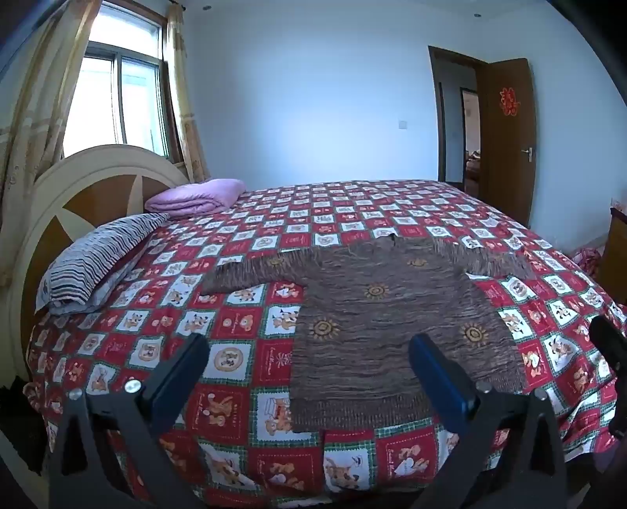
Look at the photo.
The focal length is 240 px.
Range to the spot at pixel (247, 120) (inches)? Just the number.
79.6
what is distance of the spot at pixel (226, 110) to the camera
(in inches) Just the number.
76.7
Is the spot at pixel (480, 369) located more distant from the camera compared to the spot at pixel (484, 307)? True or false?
false
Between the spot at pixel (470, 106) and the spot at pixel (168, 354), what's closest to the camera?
spot at pixel (168, 354)
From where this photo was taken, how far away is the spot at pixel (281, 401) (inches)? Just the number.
11.7
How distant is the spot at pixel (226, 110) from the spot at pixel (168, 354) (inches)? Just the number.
95.4
